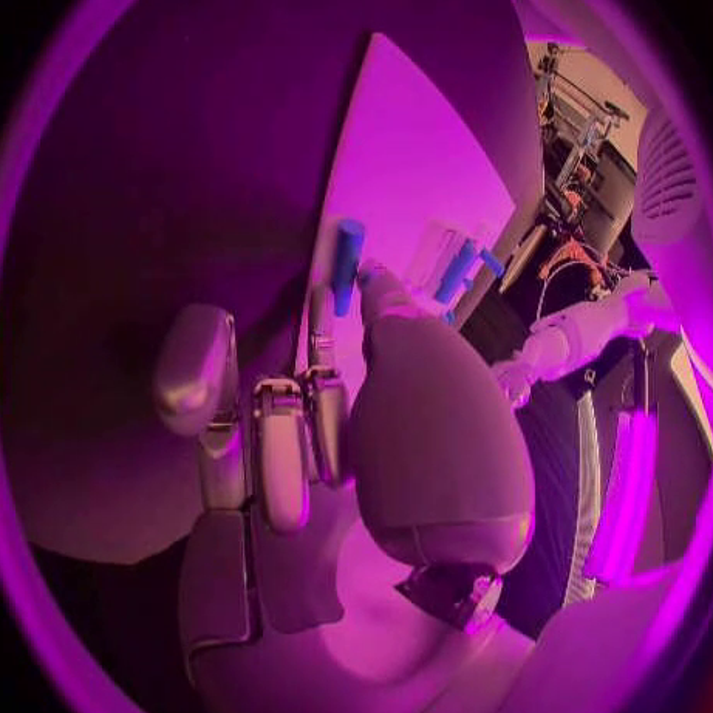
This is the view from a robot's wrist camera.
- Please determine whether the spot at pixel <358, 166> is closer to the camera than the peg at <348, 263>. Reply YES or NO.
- YES
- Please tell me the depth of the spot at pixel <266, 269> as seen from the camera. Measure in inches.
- 3.7 inches
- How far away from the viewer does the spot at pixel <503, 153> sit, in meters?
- 0.149 meters
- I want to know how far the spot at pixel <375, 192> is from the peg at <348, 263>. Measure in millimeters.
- 36 millimeters
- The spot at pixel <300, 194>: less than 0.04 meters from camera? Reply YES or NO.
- NO
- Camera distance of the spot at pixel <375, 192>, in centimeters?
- 10.2 centimeters
